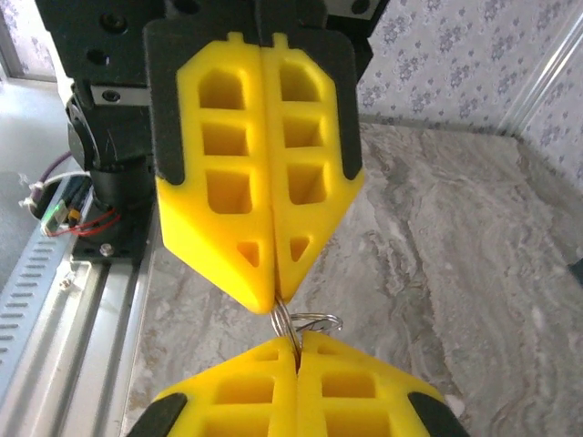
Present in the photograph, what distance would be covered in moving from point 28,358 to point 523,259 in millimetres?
584

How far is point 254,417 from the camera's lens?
5.9cm

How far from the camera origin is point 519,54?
2.322ft

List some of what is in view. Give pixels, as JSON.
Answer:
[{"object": "wire keyring", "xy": [283, 320]}]

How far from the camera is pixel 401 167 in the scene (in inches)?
24.09

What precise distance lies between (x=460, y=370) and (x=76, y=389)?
353 millimetres

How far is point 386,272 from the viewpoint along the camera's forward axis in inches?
17.07

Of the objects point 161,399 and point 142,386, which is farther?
point 142,386

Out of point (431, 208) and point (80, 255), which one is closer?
point (80, 255)

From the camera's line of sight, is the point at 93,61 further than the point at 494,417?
No

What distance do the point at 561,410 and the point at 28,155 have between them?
0.69m

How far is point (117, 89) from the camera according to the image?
0.12 meters

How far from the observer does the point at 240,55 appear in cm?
8.3

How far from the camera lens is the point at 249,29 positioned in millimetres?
88

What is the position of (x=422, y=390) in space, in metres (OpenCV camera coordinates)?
(0.024, 0.031, 0.064)

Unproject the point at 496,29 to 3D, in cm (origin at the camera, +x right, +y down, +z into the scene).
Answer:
(38.6, -35.9, 66.6)

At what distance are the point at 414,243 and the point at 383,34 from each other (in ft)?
1.34

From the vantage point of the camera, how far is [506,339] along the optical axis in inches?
15.48
